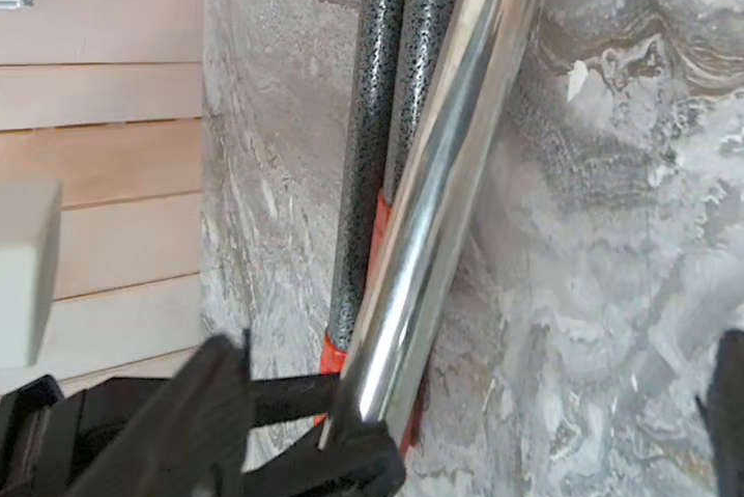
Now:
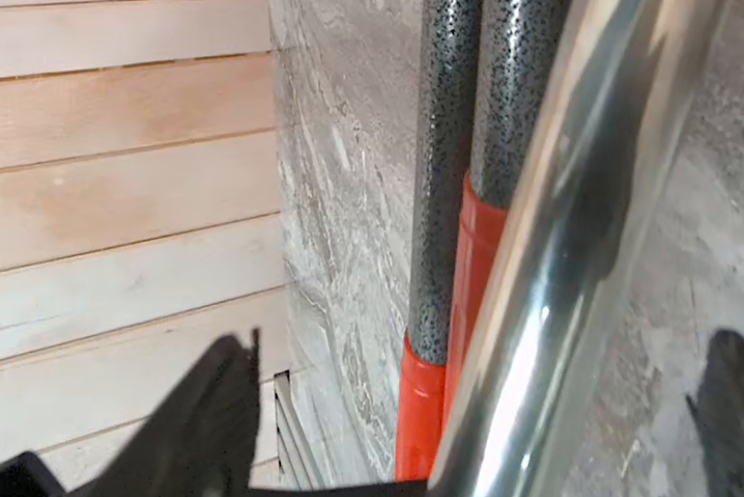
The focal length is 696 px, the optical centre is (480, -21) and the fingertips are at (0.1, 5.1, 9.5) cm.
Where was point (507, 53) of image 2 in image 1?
[412, 100]
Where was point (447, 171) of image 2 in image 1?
[366, 191]
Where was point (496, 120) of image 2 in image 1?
[403, 147]
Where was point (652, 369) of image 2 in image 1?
[503, 322]
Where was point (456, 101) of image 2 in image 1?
[375, 137]
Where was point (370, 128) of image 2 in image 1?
[298, 176]
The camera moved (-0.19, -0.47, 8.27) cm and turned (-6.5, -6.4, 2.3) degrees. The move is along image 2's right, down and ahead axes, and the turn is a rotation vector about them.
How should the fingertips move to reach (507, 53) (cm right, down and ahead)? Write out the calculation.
Match in image 1: (412, 100)
Lens distortion: small, but non-square pixels can throw off triangulation
Depth ~ 16.3 cm
Right of the camera = (x - centre x) * depth / focal length = (507 - 480) * 16.3 / 696 = 0.6 cm
Down from the camera = (y - centre y) * depth / focal length = (53 - (-21)) * 16.3 / 696 = 1.7 cm
Offset = (right, down, depth) - fingertips = (0.6, 1.7, 16.3) - (0.1, 5.1, 9.5) = (0.5, -3.4, 6.8) cm
Between the fingers? no
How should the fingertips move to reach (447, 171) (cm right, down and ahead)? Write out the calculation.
Match in image 1: (366, 191)
Lens distortion: small, but non-square pixels can throw off triangulation
Depth ~ 20.5 cm
Right of the camera ~ -1.0 cm
Down from the camera ~ 5.3 cm
Offset = (right, down, depth) - fingertips = (-1.0, 5.3, 20.5) - (0.1, 5.1, 9.5) = (-1.1, 0.2, 11.0) cm
Between the fingers? no
